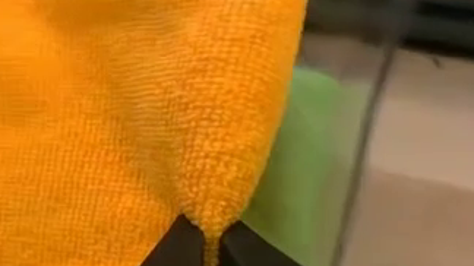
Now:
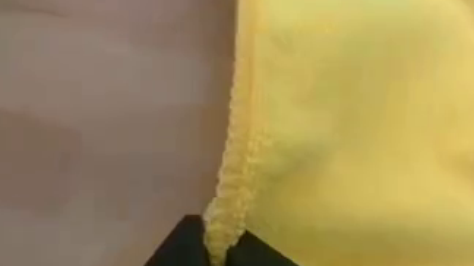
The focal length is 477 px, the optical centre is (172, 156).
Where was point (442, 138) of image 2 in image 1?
out of view
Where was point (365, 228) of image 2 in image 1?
out of view
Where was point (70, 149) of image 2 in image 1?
out of view
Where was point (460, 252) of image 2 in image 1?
out of view
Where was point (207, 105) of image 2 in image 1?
out of view
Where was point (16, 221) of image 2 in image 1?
out of view
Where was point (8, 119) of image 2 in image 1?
out of view
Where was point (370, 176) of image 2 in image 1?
out of view
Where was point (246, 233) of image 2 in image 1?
on the gripper
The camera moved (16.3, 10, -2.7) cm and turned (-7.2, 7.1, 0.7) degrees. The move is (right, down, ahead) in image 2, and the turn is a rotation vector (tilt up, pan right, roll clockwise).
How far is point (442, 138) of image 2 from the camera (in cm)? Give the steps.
Match in image 1: out of view, so can't triangulate
Depth by eye ≈ 19.4 cm
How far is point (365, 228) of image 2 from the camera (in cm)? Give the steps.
Match in image 1: out of view, so can't triangulate
Depth by eye ≈ 17.8 cm
